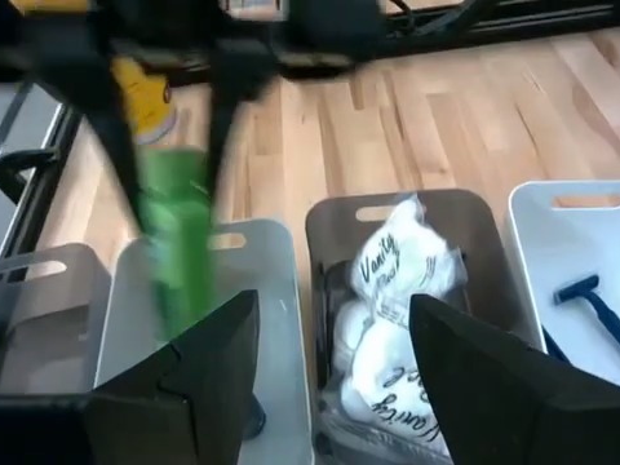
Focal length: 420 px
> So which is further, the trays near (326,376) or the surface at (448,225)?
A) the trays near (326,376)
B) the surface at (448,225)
B
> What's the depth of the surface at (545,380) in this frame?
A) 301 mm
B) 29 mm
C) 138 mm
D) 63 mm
D
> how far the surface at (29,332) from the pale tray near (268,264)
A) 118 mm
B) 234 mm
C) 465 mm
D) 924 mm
B
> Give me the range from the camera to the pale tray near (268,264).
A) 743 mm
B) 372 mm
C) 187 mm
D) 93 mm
B
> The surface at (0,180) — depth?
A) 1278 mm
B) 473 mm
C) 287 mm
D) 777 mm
B
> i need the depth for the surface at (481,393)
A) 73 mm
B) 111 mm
A
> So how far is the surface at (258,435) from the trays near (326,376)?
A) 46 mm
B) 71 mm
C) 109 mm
B
